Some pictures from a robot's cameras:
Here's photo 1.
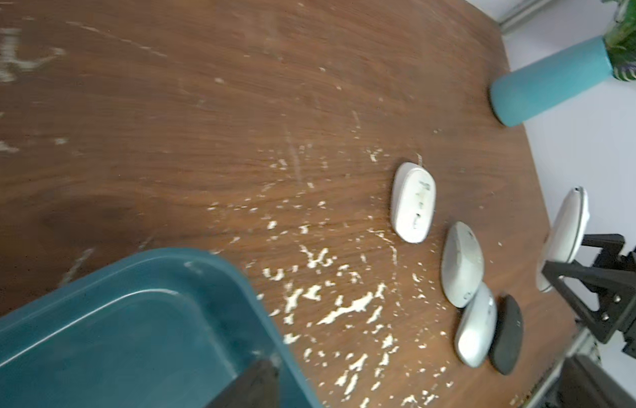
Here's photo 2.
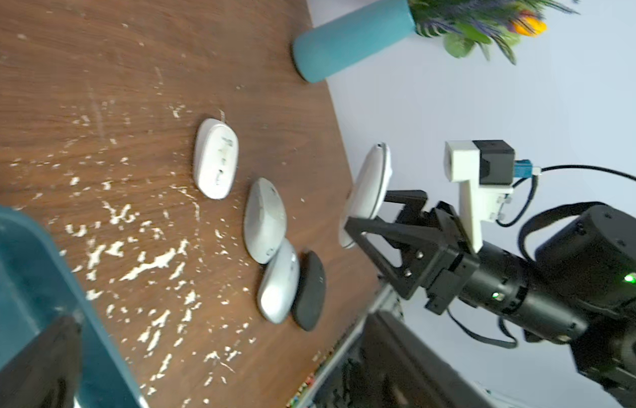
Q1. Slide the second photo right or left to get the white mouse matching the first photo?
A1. right

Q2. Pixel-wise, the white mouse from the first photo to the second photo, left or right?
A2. left

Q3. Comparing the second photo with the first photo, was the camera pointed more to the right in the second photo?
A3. yes

